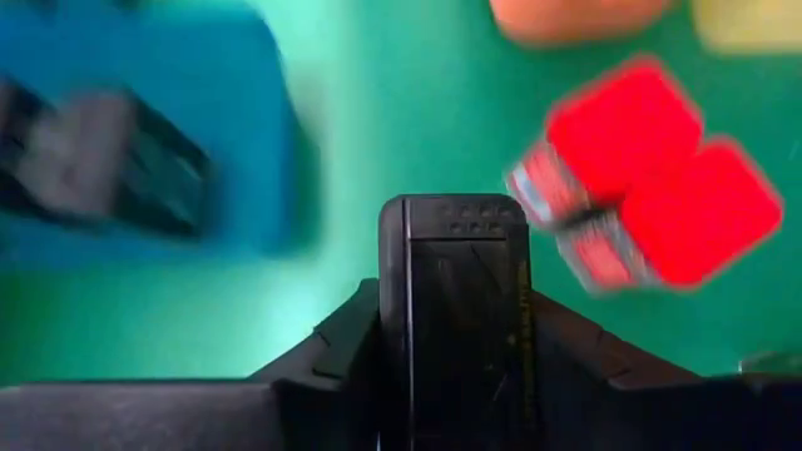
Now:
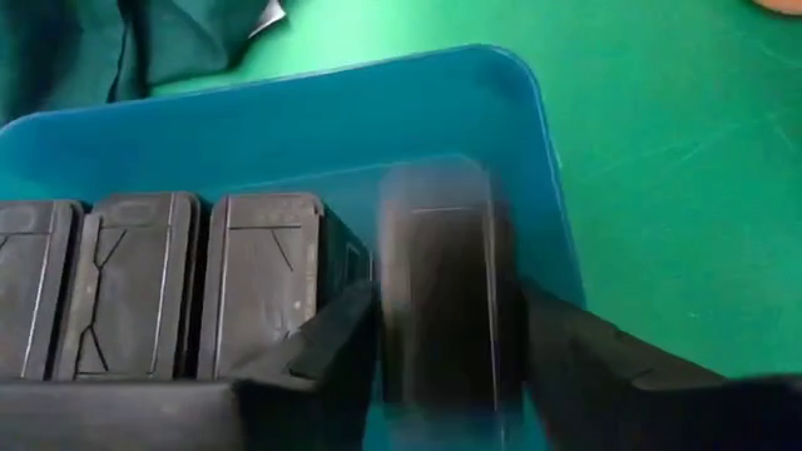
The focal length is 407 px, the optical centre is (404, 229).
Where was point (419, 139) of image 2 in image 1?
[246, 83]
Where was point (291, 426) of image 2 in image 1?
on the gripper
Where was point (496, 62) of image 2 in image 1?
[266, 30]
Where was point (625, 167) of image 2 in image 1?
[390, 124]
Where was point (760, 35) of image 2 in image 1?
[503, 49]
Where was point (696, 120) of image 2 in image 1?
[446, 99]
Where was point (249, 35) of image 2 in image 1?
out of view
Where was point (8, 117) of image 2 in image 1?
out of view
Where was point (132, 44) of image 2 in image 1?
out of view
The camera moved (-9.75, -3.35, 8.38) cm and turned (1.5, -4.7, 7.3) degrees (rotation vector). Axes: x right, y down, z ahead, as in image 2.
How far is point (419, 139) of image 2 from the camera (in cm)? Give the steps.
Same point in image 1: (246, 83)
Lens distortion: small
With the camera's turn undone = (246, 83) rotated by (-1.5, 4.7, -7.3) degrees = (269, 117)
Parallax in x = 269 - 419 = -150 px
Pixels from centre = 269 - 404 = -135 px
Depth = (focal length × move right - pixels from centre × move ahead) / parallax = (407 × (-9.75) - (-135) × 8.38) / (-150) = (-3968.25 - (-1131.3)) / (-150) = -2836.95 / (-150) = 18.9 cm
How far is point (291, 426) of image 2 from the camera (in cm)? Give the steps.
Same point in image 1: it moves with the camera, so can't triangulate
Depth by eye ≈ 4.6 cm
